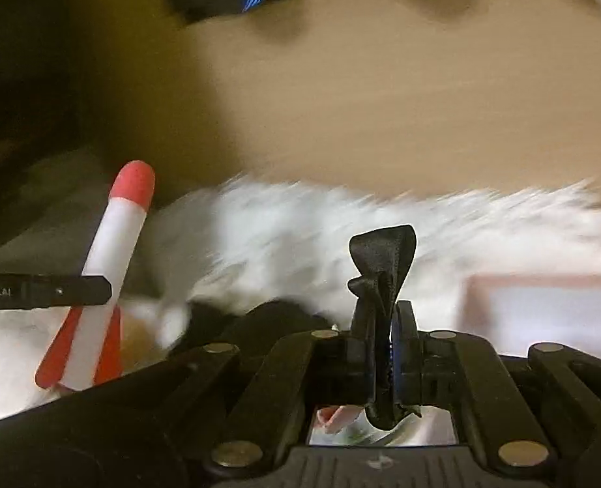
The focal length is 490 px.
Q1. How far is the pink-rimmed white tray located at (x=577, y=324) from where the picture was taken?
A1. Approx. 35.8 cm.

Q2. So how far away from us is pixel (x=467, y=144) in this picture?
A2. Approx. 40.2 cm.

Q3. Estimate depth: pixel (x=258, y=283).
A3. Approx. 47.6 cm.

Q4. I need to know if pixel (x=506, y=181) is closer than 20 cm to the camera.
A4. No.

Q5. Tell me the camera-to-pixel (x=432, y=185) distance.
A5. Approx. 43.9 cm.

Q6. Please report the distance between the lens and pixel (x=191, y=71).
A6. Approx. 46.4 cm.

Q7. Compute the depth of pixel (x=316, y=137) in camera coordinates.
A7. Approx. 45.4 cm.

